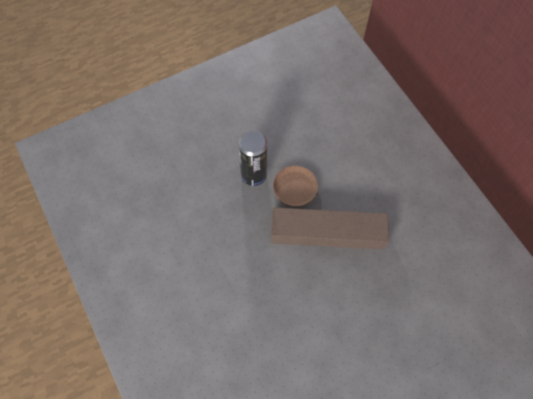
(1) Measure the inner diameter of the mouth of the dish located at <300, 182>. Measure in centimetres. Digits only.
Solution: 8.7
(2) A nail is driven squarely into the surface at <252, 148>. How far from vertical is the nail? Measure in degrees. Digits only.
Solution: 1
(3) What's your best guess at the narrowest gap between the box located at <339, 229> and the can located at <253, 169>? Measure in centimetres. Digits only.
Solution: 7.1
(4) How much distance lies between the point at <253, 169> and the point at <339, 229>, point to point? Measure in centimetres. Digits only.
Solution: 19.8
